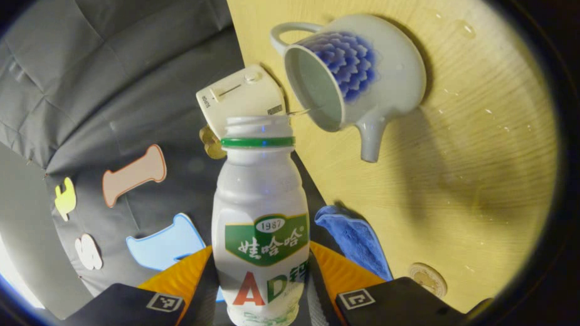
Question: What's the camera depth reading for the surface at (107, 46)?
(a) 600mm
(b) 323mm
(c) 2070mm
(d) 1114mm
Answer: b

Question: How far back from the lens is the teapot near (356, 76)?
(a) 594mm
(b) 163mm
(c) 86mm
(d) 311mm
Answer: c

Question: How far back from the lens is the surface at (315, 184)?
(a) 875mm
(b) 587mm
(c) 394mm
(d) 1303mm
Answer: b

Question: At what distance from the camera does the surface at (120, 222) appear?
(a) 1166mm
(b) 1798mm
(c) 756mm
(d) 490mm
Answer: d

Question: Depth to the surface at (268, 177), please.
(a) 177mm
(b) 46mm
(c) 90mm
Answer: c

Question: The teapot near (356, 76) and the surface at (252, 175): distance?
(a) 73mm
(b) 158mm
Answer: a

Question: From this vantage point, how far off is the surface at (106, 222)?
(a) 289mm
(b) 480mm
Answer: b

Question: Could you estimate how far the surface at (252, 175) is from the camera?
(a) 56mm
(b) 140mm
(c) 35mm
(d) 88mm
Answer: d

